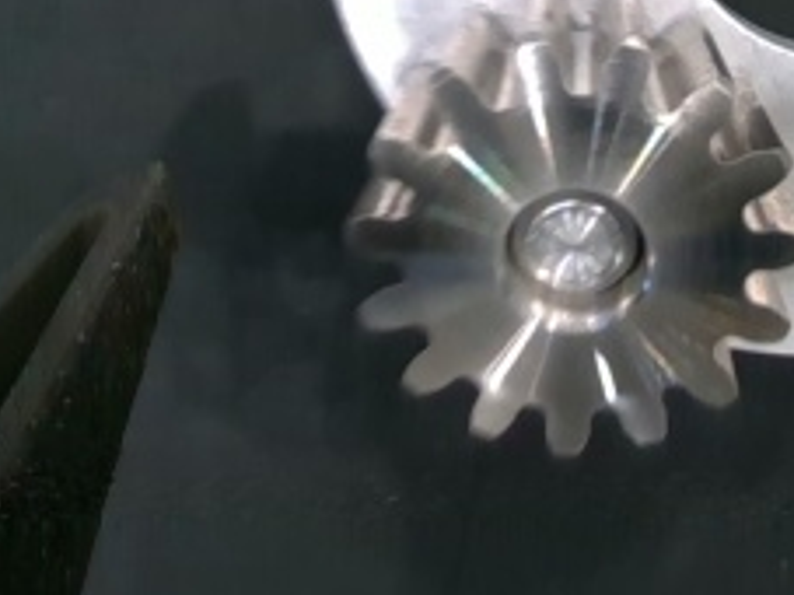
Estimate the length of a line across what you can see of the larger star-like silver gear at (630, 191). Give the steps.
True span ~ 4.2 cm
Endpoints: (424, 329), (758, 106)
Span in the image = sqrt((758 - 424)**2 + (329 - 106)**2) = 402 px
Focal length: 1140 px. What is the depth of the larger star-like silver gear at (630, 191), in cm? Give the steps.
Distance from the camera = focal length * true span / span in the image = 1140 * 4.2 / 402 = 11.9 cm
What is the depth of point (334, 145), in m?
0.164
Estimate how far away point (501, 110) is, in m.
0.114
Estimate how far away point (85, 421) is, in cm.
9.9
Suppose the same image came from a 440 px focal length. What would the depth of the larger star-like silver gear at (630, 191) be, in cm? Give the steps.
Distance from the camera = focal length * true span / span in the image = 440 * 4.2 / 402 = 4.6 cm
